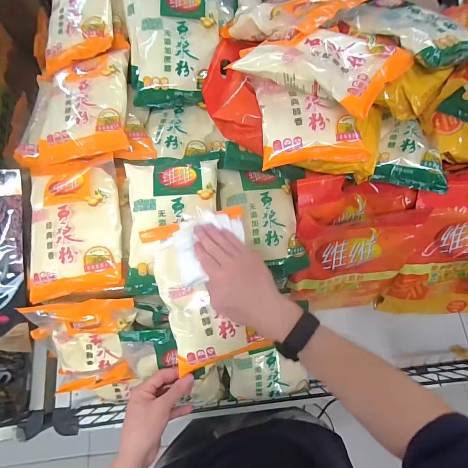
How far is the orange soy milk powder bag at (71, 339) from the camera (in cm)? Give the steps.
Endpoints: (17, 310), (135, 310)
Actual size ≈ 20.2 cm
Apparent size = 135 − 17 = 118 px
Focal length ≈ 310 px
Distance from the camera = focal length × actual size ÷ apparent size = 310 × 20.2 ÷ 118 = 53.1 cm
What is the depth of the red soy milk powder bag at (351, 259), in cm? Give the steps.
Endpoints: (291, 295), (430, 211)
Actual size ≈ 33.5 cm
Apparent size = √((430 − 291)² + (295 − 211)²) = 162 px
Distance from the camera = focal length × actual size ÷ apparent size = 310 × 33.5 ÷ 162 = 64.1 cm
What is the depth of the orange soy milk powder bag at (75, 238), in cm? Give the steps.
Endpoints: (72, 161), (76, 293)
Actual size ≈ 22.1 cm
Apparent size = √((76 − 72)² + (293 − 161)²) = 132 px
Distance from the camera = focal length × actual size ÷ apparent size = 310 × 22.1 ÷ 132 = 51.9 cm
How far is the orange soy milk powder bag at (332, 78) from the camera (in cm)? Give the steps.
Endpoints: (227, 67), (413, 59)
Actual size ≈ 27.3 cm
Apparent size = √((413 − 227)² + (67 − 59)²) = 186 px
Distance from the camera = focal length × actual size ÷ apparent size = 310 × 27.3 ÷ 186 = 45.5 cm
